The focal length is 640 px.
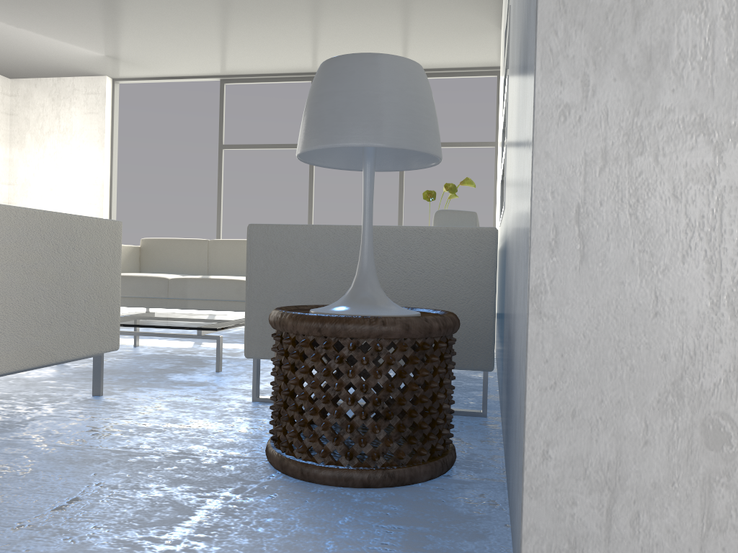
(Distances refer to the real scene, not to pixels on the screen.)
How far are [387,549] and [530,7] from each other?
34.8 inches

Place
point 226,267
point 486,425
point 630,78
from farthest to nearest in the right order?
1. point 226,267
2. point 486,425
3. point 630,78

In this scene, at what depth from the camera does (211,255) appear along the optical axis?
487 centimetres

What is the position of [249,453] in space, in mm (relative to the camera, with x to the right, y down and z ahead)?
(-290, 427, 1542)

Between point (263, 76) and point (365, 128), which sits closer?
point (365, 128)

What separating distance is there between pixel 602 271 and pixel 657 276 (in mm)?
67

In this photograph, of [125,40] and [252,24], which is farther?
[125,40]

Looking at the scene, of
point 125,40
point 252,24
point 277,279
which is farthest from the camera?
point 125,40

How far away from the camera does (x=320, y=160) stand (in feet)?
5.35

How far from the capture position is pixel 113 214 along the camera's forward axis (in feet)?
23.4

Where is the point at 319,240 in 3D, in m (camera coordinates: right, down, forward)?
(-0.16, -0.12, 2.03)

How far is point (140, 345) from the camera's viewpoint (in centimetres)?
350

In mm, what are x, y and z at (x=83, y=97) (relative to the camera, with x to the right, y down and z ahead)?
(-3150, -1974, 7044)

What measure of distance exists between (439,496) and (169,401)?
115cm

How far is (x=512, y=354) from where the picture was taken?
1.26 metres

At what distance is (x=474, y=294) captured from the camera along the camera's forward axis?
1.94m

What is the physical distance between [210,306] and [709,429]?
3749 millimetres

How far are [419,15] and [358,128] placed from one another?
4.18 meters

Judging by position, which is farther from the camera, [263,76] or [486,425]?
[263,76]

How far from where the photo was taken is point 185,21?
5.37 meters

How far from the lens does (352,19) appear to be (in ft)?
17.2

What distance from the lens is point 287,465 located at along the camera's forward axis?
1369 millimetres

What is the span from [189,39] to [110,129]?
1.87 m
